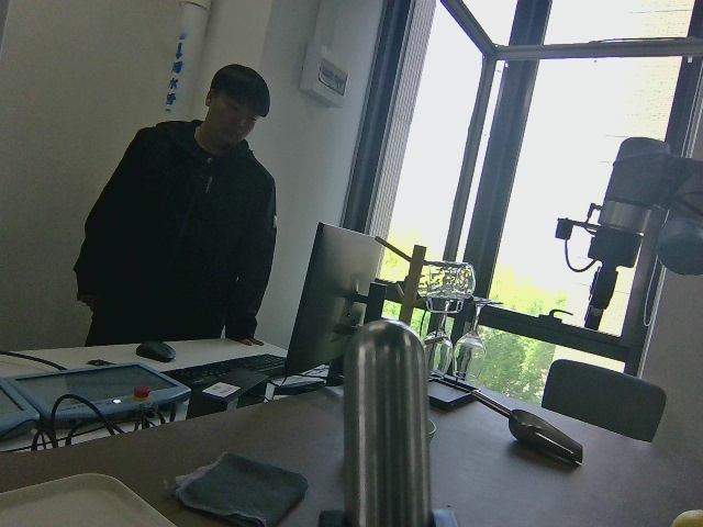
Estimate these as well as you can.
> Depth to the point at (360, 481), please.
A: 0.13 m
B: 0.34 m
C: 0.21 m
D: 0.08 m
A
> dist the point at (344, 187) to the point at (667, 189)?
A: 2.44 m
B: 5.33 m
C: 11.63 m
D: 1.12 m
A
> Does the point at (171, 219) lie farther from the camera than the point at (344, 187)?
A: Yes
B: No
B
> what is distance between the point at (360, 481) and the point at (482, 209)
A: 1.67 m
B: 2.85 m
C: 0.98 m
B
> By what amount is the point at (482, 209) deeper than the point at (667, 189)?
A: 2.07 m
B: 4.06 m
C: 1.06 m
A
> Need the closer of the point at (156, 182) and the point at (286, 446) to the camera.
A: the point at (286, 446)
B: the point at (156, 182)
A
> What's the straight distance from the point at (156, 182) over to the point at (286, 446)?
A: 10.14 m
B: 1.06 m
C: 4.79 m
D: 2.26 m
B
